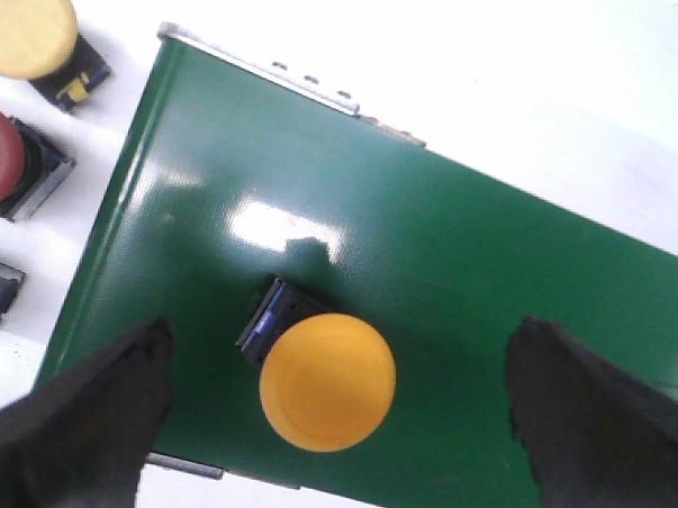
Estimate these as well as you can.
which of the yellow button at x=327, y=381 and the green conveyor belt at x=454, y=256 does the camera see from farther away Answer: The green conveyor belt, it's more distant.
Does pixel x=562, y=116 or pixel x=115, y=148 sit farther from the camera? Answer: That would be pixel x=562, y=116.
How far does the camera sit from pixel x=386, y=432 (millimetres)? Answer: 241 mm from the camera.
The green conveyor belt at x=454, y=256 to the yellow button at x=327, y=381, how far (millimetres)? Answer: 100 mm
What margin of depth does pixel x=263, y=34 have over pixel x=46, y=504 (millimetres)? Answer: Pixel x=263, y=34 sits 210 mm further back.
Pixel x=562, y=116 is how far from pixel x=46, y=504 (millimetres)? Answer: They're about 325 mm apart.
